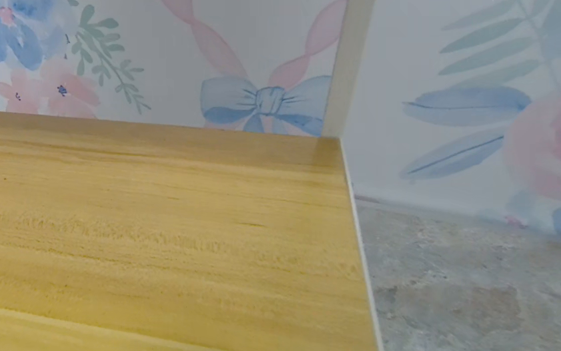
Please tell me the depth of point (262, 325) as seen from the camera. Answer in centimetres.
From the lens, point (262, 325) is about 16.8 cm away.
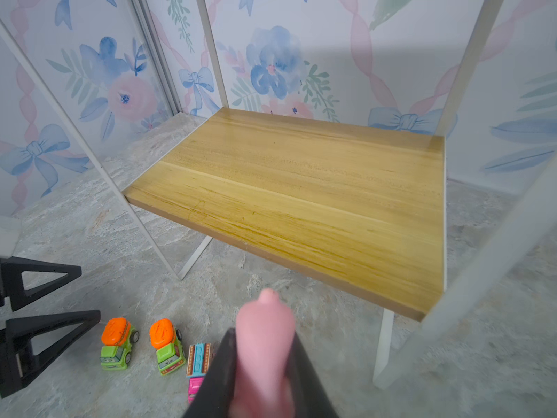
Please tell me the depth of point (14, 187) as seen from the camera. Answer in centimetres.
From the lens, point (14, 187) is about 49.8 cm away.
